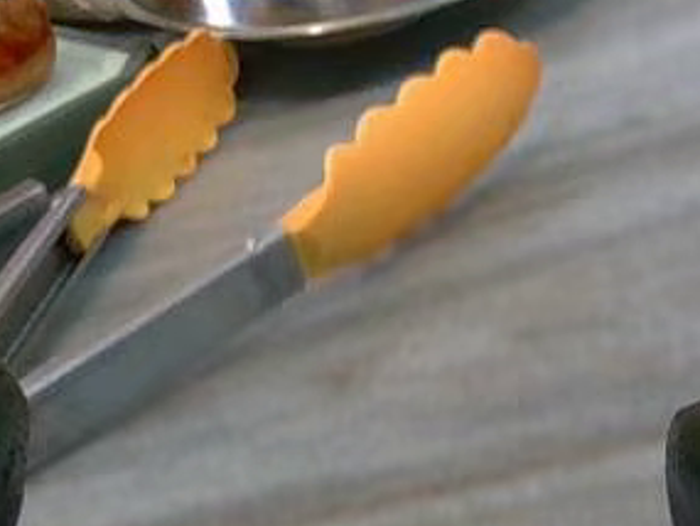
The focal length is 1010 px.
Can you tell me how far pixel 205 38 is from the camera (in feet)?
1.059

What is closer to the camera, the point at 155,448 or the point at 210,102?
the point at 155,448

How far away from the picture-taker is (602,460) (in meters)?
0.180

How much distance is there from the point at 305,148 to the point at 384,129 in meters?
0.074

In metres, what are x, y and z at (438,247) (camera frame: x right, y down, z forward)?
(0.021, -0.003, 0.247)

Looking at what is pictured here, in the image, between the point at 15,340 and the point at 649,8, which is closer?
the point at 15,340

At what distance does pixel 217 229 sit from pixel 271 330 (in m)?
0.057

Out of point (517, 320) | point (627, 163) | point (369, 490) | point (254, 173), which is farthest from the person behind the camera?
point (254, 173)

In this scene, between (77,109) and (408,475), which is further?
(77,109)

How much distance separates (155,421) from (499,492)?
0.078 m

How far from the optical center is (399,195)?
0.239 m

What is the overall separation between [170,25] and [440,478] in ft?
0.715

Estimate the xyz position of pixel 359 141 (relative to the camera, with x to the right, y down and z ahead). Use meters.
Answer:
(0.002, -0.027, 0.234)

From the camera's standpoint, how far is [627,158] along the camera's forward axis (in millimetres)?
261

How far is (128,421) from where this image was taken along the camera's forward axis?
8.53 inches

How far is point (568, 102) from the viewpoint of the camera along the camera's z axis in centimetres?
29.3

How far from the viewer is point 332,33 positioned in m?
0.325

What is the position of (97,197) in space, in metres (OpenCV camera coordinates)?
(-0.070, -0.018, 0.276)

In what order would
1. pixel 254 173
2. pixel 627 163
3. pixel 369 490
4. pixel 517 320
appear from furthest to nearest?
pixel 254 173 → pixel 627 163 → pixel 517 320 → pixel 369 490

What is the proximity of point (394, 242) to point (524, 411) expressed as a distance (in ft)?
0.232

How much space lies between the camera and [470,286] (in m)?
0.231

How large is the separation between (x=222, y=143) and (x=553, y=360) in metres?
0.157

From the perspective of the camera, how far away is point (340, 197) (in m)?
0.231
